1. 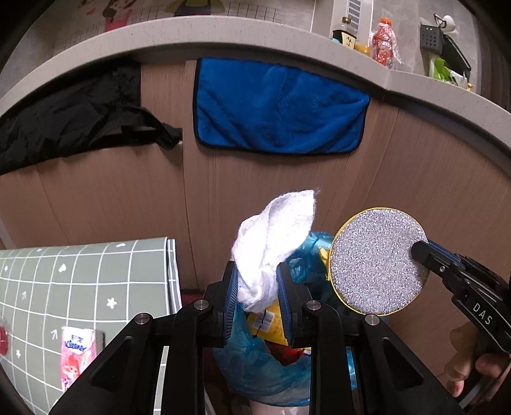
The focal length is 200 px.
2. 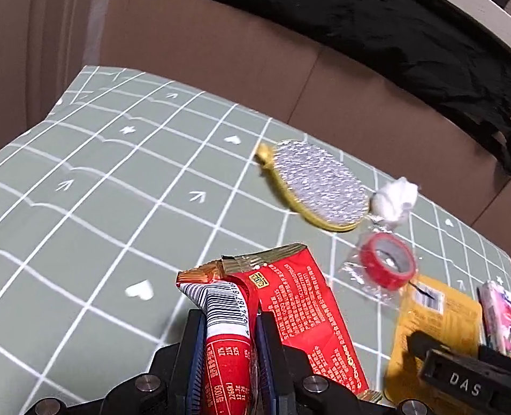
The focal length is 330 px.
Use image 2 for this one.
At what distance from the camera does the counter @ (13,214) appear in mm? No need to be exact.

180 mm.

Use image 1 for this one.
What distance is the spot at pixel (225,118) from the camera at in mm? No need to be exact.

304 mm.

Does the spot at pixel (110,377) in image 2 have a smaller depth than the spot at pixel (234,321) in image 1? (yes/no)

Yes.

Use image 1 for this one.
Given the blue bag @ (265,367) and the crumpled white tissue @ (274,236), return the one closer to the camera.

The crumpled white tissue.

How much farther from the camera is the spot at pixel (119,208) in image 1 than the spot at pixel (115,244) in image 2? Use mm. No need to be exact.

185 mm.

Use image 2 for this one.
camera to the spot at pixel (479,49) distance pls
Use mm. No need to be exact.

425 mm.

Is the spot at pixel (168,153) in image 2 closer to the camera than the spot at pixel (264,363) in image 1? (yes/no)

No.

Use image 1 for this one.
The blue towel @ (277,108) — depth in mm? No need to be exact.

310 mm.

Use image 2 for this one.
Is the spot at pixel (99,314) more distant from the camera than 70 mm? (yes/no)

Yes.

